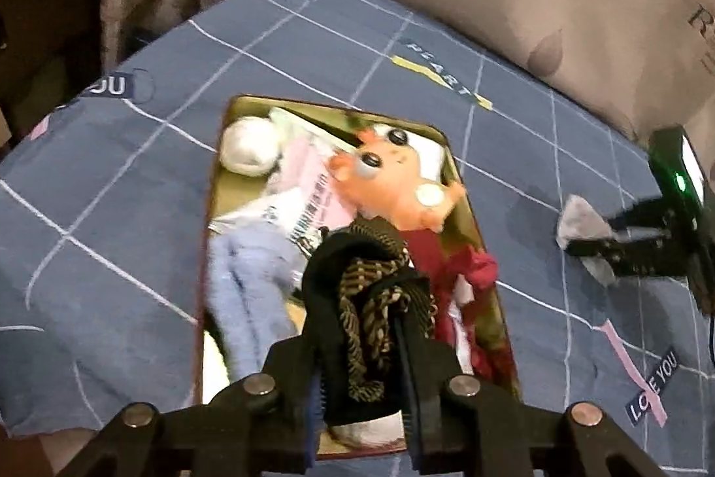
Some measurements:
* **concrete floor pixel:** Not in this picture.
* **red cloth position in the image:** (453, 271)
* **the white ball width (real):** 0.05 metres.
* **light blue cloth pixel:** (250, 284)
